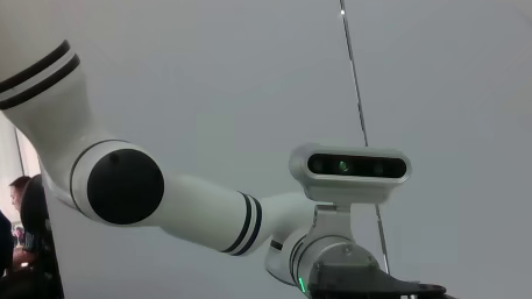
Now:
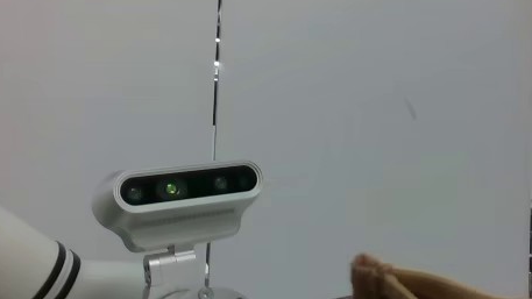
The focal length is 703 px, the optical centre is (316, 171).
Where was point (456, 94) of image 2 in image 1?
out of view
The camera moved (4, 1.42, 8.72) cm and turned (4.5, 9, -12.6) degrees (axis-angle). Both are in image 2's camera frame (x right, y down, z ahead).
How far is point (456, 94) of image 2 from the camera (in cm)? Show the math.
Same point in image 1: out of view, so can't triangulate
Estimated depth ≈ 86.8 cm
